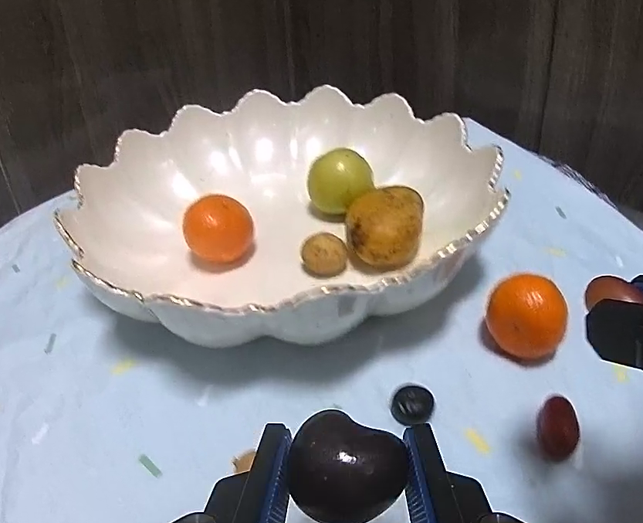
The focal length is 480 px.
**Which lies at a shorter distance from the camera: the spot at (288, 87) or the spot at (414, 102)? Reply in plain English.**
The spot at (414, 102), it seems.

**What is the distance between the camera and the spot at (518, 106)? No need to be exact. Reply in plain English.**
Maybe 49 centimetres.

**Find the real distance, not the image one, between the spot at (635, 104) and the spot at (414, 102). No need to be exact. Reply in plain English.**
The distance is about 28 centimetres.

**What is the depth value of the spot at (635, 104)? No need to be exact. Reply in plain English.**
Close to 39 centimetres.

**Estimate the distance between the camera and the spot at (616, 100). No need to be exact. Reply in plain English.**
Close to 40 centimetres.

**depth of the spot at (504, 426)
No need to be exact. Reply in plain English.**
That's 20 centimetres.

**I'm wondering how far the spot at (616, 100) is from the spot at (498, 64). No need to be exact. Reply in plain English.**
Just about 14 centimetres.

